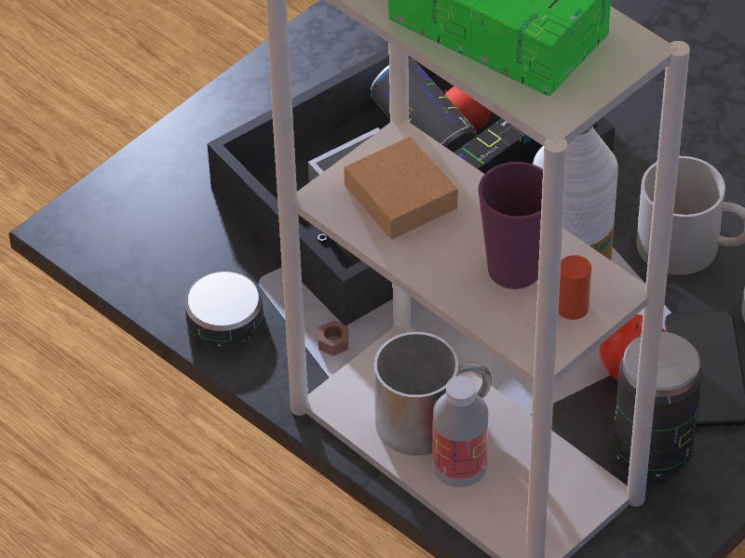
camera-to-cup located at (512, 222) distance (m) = 2.50
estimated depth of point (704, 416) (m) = 2.89
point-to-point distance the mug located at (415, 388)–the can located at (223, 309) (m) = 0.23
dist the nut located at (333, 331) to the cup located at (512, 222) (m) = 0.52
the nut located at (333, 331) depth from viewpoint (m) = 2.97
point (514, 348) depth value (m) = 2.53
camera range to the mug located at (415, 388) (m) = 2.90
